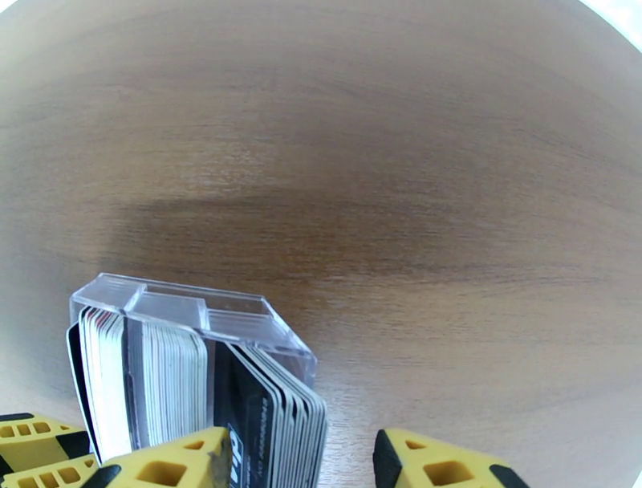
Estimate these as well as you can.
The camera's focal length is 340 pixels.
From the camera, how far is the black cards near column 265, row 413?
about 3.1in
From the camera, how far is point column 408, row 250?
about 6.1in
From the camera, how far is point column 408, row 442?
about 3.0in
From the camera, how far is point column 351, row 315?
about 6.1in
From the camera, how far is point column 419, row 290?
about 6.1in
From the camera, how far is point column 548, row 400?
about 6.4in
